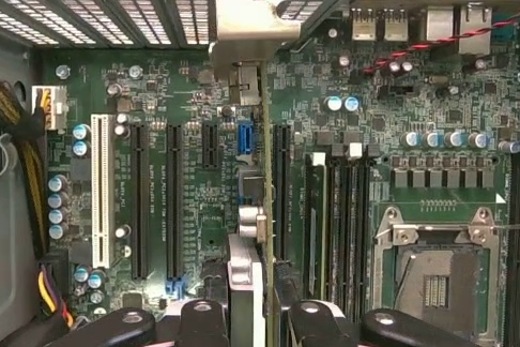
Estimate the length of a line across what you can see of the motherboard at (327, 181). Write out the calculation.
True size: about 27.0 cm
Opposite edges: (50, 180), (510, 183)
Size in pixels = sqrt((510 - 50)^2 + (183 - 180)^2) = 460 px
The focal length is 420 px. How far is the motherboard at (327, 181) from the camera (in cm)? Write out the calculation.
Distance from the camera = focal length * true size / size in pixels = 420 * 27.0 / 460 = 24.7 cm
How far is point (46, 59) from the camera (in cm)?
24.1
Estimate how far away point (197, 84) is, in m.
0.243
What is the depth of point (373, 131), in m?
0.247
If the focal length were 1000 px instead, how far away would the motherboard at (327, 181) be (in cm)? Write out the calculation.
Distance from the camera = focal length * true size / size in pixels = 1000 * 27.0 / 460 = 58.7 cm
